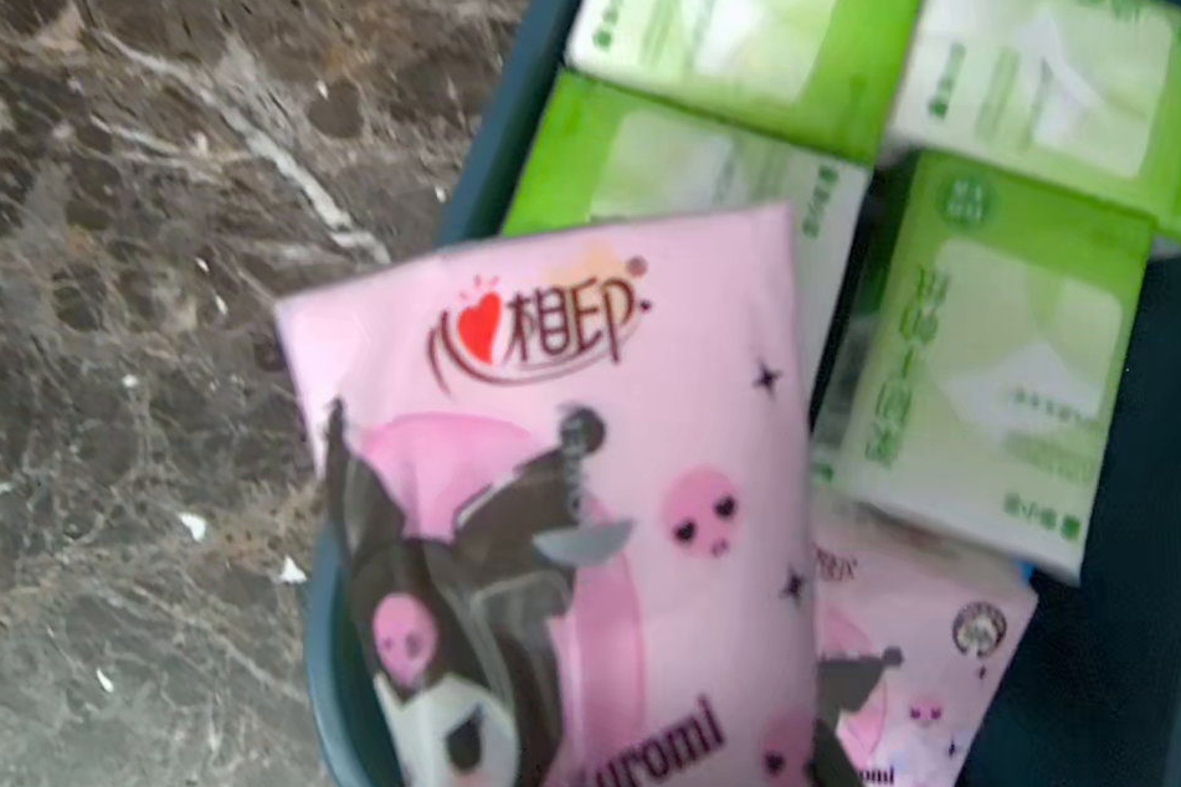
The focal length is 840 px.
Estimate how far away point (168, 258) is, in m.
0.234
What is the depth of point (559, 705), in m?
0.066
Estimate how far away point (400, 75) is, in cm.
24.7
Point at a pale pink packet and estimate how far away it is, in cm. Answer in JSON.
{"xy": [552, 395], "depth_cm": 7.0}
